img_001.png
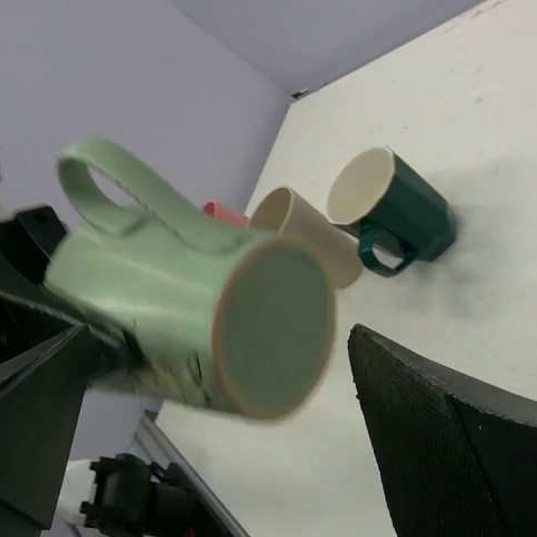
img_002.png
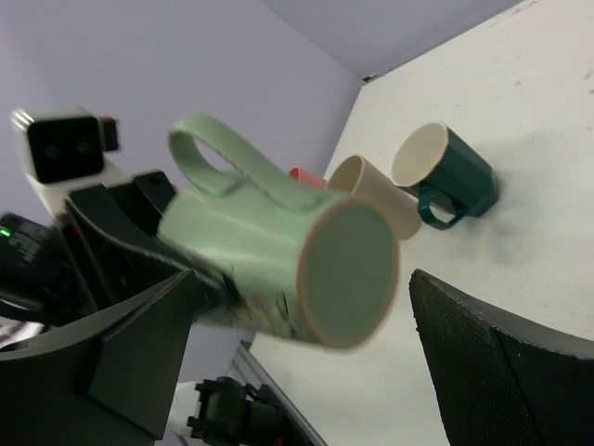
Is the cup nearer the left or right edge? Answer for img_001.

right

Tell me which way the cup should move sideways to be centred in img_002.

left

